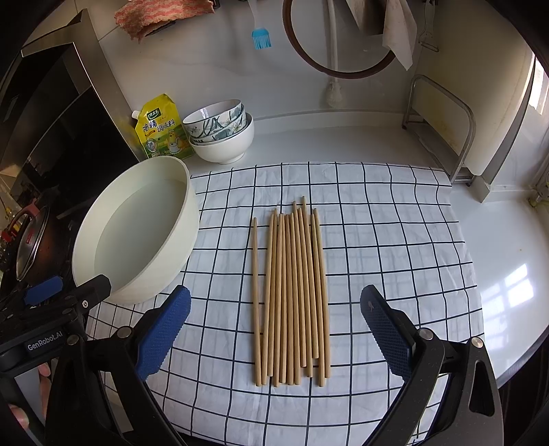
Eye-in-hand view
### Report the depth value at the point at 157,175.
38.3 cm

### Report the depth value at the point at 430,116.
31.2 cm

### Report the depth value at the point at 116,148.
36.5 cm

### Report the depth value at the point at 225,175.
38.2 cm

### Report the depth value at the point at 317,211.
32.3 cm

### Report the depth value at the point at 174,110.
38.5 cm

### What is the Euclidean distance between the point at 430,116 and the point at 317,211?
34.7 cm

